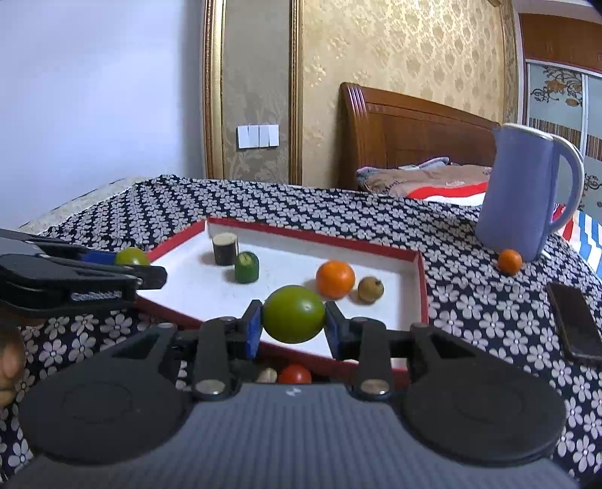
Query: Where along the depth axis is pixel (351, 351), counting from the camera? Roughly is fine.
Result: approximately 4 in
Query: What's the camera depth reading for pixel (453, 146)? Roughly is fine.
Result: approximately 61 in
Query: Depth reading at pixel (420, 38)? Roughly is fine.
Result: approximately 49 in
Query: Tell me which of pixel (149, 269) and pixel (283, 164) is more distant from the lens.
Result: pixel (283, 164)
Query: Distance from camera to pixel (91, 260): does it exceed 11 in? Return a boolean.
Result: false
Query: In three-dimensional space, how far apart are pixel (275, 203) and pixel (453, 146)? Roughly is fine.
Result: approximately 60 in
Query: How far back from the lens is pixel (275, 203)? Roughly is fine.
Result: approximately 23 in
